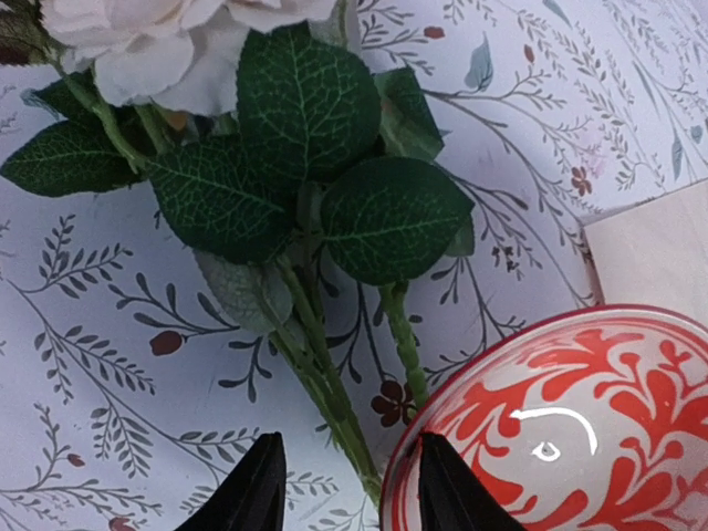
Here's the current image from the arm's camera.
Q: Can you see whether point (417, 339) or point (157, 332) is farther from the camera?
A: Looking at point (417, 339) and point (157, 332), the one further back is point (417, 339).
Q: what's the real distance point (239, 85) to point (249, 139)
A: The segment joining point (239, 85) and point (249, 139) has a length of 12 mm.
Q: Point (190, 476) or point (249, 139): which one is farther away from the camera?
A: Ranking point (190, 476) and point (249, 139) by depth, the farther comes out as point (190, 476).
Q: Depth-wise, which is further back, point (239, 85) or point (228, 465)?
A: Of point (239, 85) and point (228, 465), the one sitting further away is point (228, 465).
